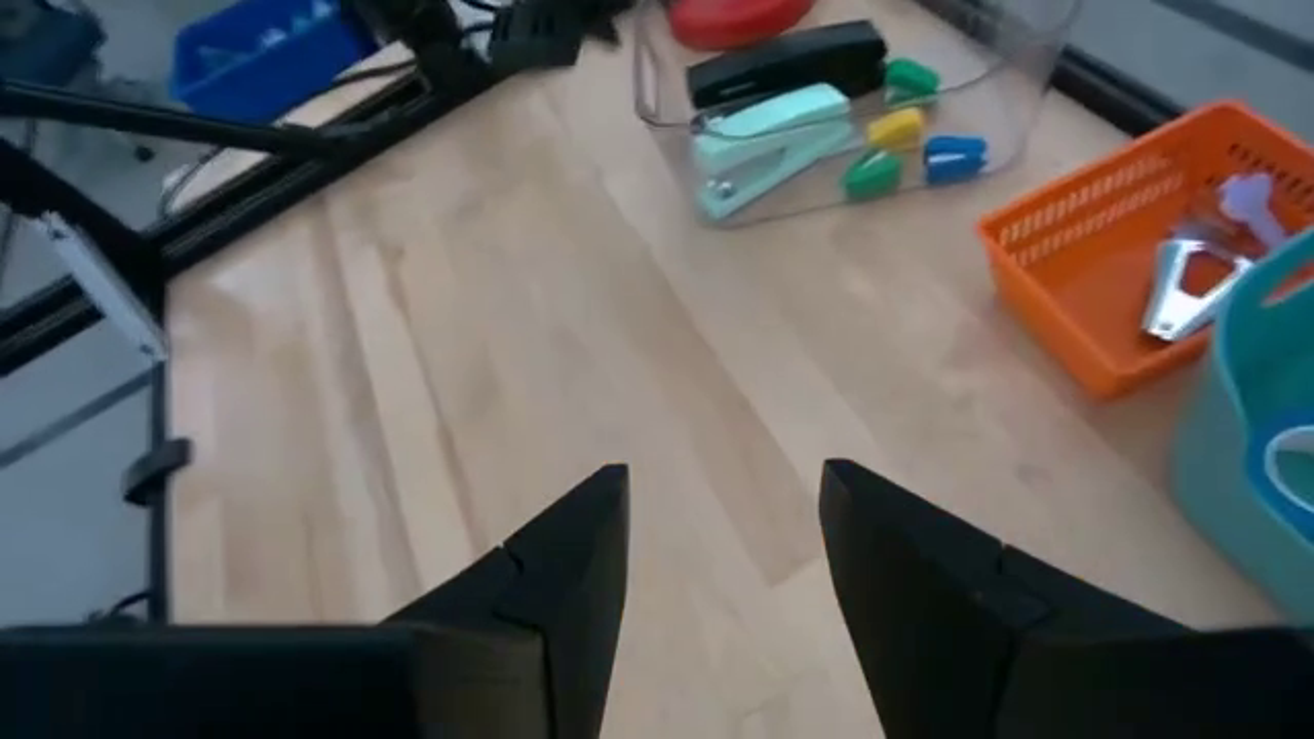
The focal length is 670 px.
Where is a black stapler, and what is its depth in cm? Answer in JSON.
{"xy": [791, 60], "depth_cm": 47.6}
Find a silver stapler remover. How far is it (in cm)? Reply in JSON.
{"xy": [1179, 288], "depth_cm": 35.2}
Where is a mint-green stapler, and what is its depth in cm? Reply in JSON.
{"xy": [770, 134], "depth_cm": 45.3}
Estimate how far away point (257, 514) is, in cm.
48.2
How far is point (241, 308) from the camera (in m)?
0.609
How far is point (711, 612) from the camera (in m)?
0.356
